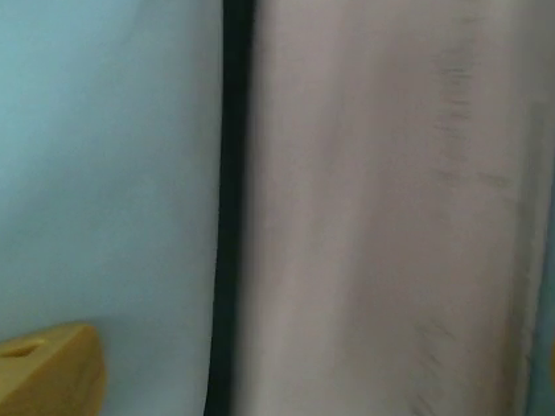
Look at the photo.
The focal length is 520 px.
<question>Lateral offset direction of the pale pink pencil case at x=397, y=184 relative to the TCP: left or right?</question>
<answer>right</answer>
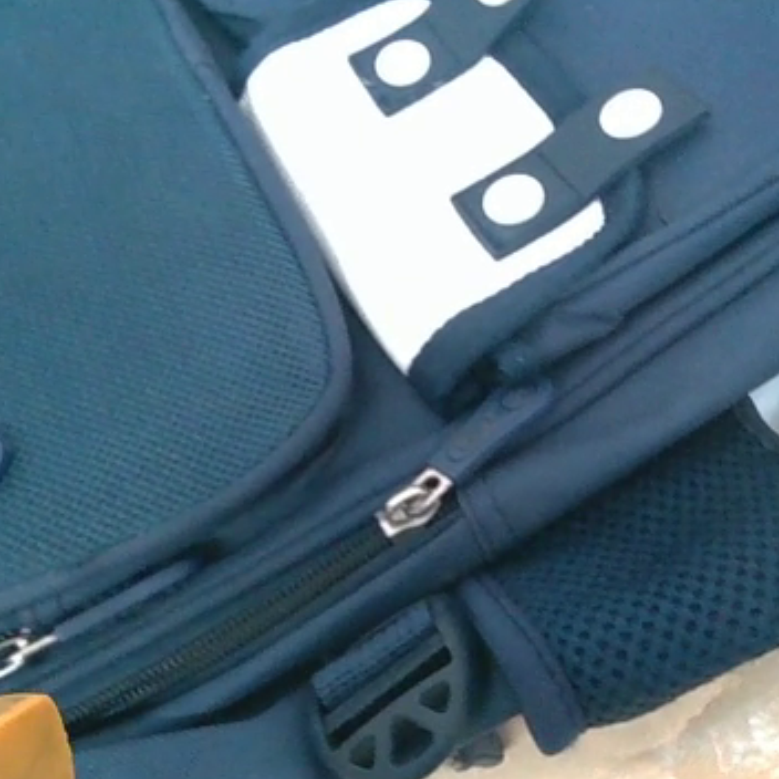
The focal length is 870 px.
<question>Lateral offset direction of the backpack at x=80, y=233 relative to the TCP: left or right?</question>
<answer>left</answer>
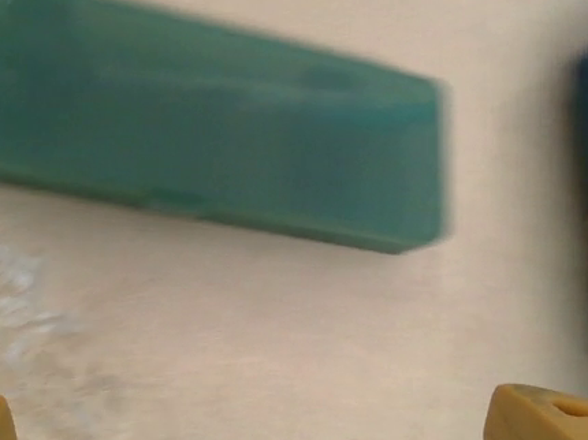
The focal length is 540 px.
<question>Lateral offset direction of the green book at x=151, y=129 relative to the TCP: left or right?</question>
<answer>left</answer>
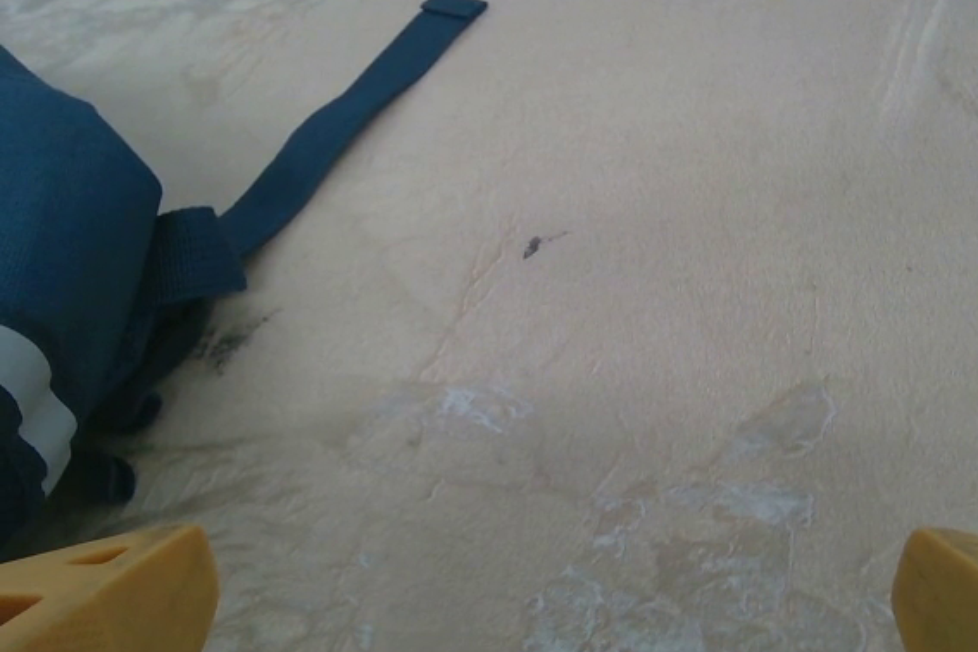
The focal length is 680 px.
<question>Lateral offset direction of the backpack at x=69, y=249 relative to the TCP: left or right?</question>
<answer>left</answer>
